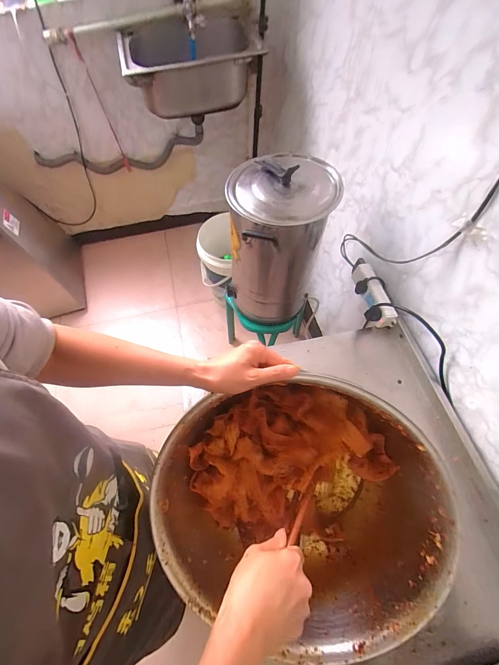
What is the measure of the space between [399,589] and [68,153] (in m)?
1.883

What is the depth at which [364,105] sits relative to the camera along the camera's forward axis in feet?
2.707

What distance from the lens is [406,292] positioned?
782mm

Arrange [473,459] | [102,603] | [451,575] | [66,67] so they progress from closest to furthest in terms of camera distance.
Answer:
1. [102,603]
2. [451,575]
3. [473,459]
4. [66,67]

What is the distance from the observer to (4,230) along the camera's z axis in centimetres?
127.3

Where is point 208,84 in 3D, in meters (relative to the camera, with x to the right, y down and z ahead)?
(-0.140, -0.803, 1.037)

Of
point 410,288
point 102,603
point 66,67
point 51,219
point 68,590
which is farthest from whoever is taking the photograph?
point 51,219

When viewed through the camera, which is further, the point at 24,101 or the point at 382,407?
the point at 24,101

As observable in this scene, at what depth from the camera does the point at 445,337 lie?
691 mm

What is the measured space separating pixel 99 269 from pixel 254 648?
1.924 m

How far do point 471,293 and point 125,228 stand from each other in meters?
1.737

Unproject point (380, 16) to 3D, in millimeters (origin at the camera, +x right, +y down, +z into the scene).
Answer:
(294, -719, 764)

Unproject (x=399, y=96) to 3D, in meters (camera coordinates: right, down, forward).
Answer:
(0.315, -0.502, 0.709)

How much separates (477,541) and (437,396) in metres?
0.280

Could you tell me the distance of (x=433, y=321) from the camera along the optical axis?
71.1 cm

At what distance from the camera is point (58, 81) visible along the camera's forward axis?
123.4cm

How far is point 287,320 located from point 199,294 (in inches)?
41.14

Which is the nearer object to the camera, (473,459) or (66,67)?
(473,459)

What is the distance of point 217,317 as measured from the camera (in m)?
1.644

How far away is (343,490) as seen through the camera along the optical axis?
1.855 ft

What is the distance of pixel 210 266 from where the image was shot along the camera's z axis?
1347 mm

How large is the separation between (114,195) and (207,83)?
0.846 metres

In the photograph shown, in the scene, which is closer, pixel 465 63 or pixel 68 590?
pixel 68 590
